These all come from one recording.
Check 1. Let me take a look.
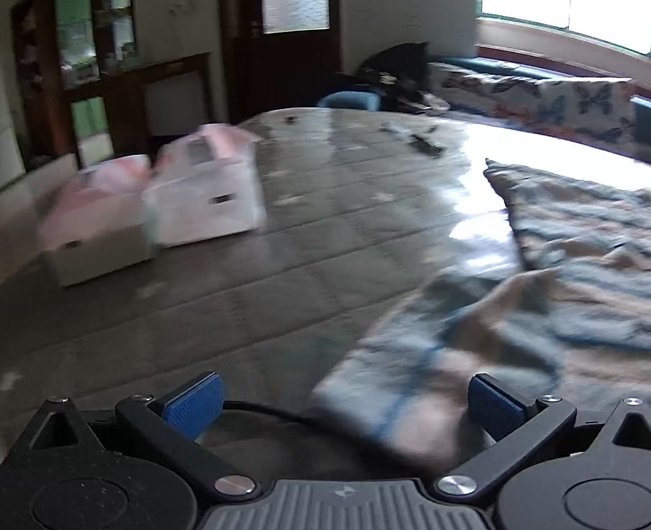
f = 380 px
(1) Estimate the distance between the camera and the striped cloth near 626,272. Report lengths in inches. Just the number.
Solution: 9.2
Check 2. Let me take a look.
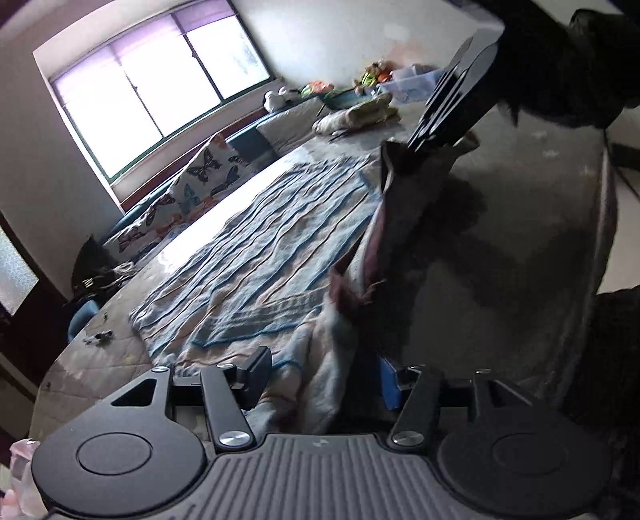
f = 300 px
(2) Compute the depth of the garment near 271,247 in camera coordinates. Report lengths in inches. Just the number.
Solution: 14.0
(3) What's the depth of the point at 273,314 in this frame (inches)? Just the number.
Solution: 9.4
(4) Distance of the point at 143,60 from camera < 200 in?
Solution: yes
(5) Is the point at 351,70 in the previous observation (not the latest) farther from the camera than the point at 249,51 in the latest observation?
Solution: no
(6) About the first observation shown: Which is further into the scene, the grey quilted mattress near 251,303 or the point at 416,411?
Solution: grey quilted mattress near 251,303
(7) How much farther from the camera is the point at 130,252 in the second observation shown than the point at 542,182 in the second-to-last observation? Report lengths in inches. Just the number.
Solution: 50.1
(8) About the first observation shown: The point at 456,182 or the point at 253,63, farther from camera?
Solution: point at 253,63
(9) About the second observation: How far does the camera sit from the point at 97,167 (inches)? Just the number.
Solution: 79.4
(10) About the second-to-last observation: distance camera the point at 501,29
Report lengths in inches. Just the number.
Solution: 81.0
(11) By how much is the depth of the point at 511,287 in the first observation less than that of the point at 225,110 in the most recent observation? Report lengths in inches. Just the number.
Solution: 89.2
